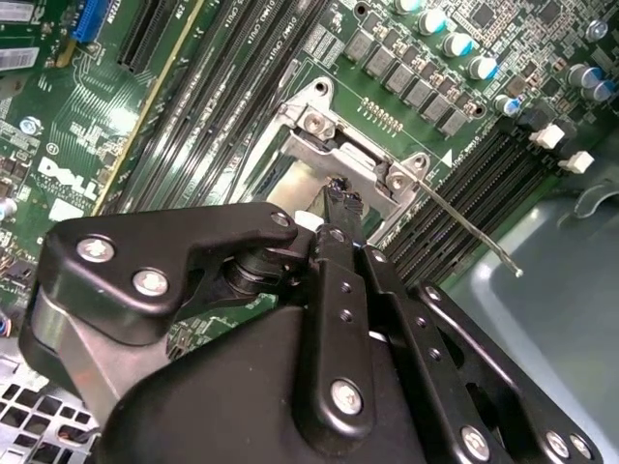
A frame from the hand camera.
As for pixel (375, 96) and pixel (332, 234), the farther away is pixel (375, 96).
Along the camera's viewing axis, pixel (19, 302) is 20.3 centimetres out.
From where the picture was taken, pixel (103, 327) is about 6.5 centimetres away.
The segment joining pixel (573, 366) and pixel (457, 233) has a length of 7.4 centimetres.
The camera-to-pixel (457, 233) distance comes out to 19.1 centimetres.
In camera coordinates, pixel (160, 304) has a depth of 6.6 centimetres.
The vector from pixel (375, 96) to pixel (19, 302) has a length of 21.1 centimetres.
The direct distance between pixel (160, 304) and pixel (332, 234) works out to 7.4 centimetres.
